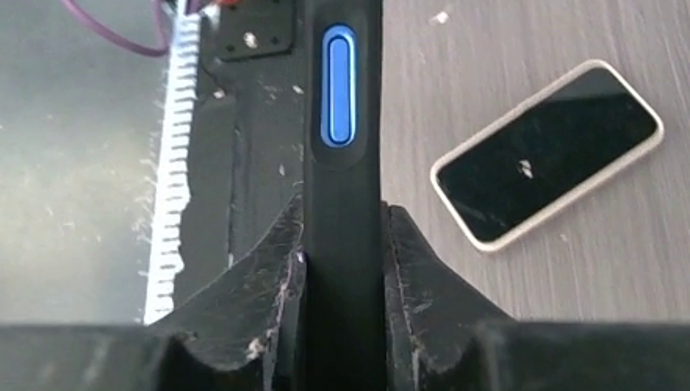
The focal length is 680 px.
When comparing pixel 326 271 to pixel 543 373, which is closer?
pixel 543 373

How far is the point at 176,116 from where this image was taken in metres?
0.575

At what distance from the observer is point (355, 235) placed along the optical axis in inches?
4.04

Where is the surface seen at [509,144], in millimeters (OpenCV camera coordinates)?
(116, -36, 471)

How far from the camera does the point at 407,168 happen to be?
50.0cm

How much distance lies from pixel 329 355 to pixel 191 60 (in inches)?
20.57

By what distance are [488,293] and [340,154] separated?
1.222 feet

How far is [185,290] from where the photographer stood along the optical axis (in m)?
0.523

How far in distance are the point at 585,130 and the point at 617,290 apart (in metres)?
0.108

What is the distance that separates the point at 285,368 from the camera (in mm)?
79

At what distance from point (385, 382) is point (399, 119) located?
0.421 meters

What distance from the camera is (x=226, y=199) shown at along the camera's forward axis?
536 millimetres

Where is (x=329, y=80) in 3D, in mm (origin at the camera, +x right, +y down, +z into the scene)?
(-2, -18, 105)

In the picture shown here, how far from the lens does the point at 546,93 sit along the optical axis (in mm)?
475

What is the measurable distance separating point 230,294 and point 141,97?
21.07 inches

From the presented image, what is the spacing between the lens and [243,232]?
52.4cm

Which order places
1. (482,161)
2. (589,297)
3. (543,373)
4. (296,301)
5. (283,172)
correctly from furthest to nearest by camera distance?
1. (283,172)
2. (482,161)
3. (589,297)
4. (296,301)
5. (543,373)

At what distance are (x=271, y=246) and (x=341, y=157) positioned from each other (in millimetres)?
21

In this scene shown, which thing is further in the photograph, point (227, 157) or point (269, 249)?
point (227, 157)

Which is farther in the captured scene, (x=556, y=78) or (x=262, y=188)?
(x=262, y=188)

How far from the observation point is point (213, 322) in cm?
8.2

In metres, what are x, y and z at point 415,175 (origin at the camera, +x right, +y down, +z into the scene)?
(0.052, -0.015, 0.497)

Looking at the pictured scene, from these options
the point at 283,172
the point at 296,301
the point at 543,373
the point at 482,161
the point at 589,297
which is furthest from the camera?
the point at 283,172
